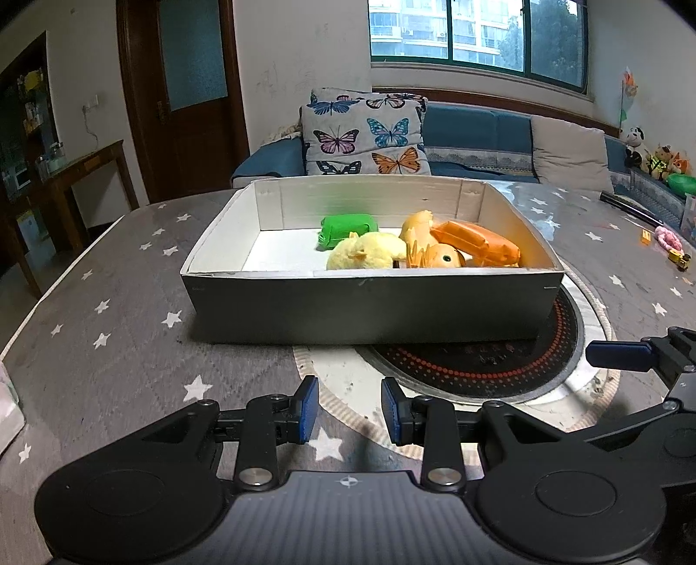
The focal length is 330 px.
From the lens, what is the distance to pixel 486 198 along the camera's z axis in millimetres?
349

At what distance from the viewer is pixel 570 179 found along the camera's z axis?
1.549 m

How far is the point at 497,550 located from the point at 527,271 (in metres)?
0.204

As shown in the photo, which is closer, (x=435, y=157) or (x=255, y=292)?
(x=255, y=292)

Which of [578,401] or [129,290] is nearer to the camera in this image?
[578,401]

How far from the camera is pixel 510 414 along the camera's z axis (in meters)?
0.086

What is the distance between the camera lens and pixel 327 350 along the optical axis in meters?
0.252

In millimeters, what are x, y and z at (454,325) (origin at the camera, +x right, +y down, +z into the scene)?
(79, 15, 237)

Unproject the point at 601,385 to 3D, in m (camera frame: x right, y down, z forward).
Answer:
(0.203, 0.065, 0.198)

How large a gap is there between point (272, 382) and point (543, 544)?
0.698 ft

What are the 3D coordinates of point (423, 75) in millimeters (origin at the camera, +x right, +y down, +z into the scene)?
(549, -1747, 1952)

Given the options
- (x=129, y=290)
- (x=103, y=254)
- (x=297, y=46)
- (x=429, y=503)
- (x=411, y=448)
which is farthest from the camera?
(x=297, y=46)

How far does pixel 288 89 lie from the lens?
5.398ft

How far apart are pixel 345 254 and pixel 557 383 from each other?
20.1 cm

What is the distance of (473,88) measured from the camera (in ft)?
6.451

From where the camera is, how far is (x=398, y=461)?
177 millimetres

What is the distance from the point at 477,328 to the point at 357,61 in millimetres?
2001

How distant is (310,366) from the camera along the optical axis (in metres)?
0.238

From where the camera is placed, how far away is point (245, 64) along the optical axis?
150.5 cm

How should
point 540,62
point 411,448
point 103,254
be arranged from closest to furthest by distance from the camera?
point 411,448 → point 103,254 → point 540,62

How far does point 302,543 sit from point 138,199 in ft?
8.905

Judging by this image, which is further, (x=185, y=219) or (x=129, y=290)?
(x=185, y=219)

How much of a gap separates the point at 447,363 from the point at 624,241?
42.4 cm
